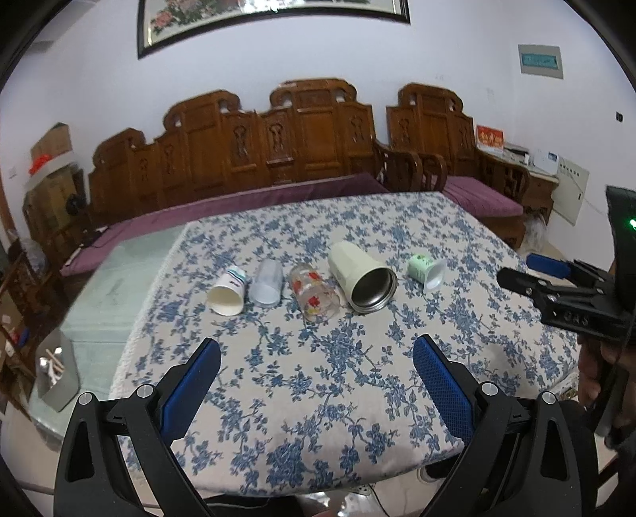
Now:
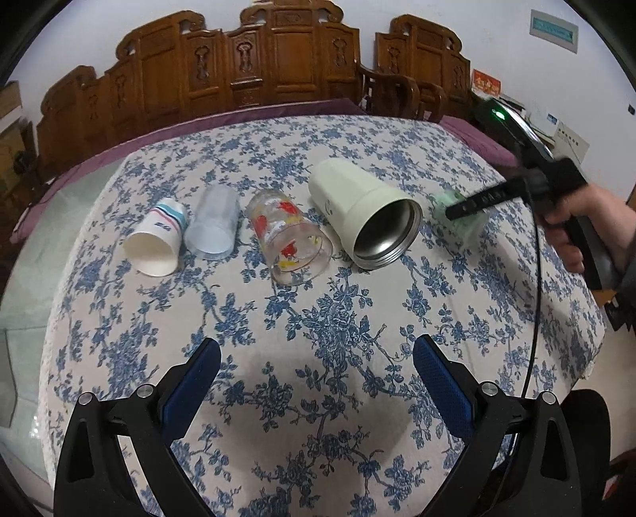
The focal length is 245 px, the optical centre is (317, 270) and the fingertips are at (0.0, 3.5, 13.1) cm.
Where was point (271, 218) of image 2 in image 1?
[303, 282]
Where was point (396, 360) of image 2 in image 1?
[377, 366]
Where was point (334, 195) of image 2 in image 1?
[340, 267]
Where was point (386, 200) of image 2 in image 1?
[368, 270]
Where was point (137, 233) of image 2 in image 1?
[218, 286]
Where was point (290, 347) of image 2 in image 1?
[312, 356]
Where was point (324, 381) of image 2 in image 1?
[331, 375]
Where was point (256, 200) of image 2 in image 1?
[294, 270]
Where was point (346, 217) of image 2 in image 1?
[346, 281]
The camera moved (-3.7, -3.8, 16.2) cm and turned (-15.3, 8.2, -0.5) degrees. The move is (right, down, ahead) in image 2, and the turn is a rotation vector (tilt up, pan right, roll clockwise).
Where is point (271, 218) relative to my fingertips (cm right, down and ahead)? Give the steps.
In image 1: (303, 282)
Lens distortion: small
Without the rotation = (303, 282) rotated by (15.3, -8.2, 0.5) degrees = (267, 215)
Disparity in x = 267 − 271 = -4 px, too small to triangulate
Estimated depth ≈ 23.7 cm
Right of the camera ≈ -4.6 cm
Down from the camera ≈ -5.2 cm
From the fingertips = (right, down, depth) − fingertips = (-4.6, -5.2, 23.7) − (0.0, 3.5, 13.1) = (-4.6, -8.7, 10.6) cm
Is that point where the fingertips would close? no
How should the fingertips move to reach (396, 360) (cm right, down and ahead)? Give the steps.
In image 1: (377, 366)
Lens distortion: small
Without the rotation = (377, 366) rotated by (15.3, -8.2, 0.5) degrees = (338, 295)
Disparity in y = 295 − 360 = -65 px
Pixels from centre = 295 − 270 = 25 px
Depth = (focal length × move down − pixels from centre × move ahead) ÷ disparity = (245 × (-3.8) − 25 × 16.2) ÷ (-65) = (-931 − 405) ÷ (-65) = -1336 ÷ (-65) = 20.6 cm
Right of the camera ≈ 7.2 cm
Down from the camera ≈ 8.3 cm
From the fingertips = (right, down, depth) − fingertips = (7.2, 8.3, 20.6) − (0.0, 3.5, 13.1) = (7.2, 4.8, 7.5) cm
Is that point where the fingertips would close? no
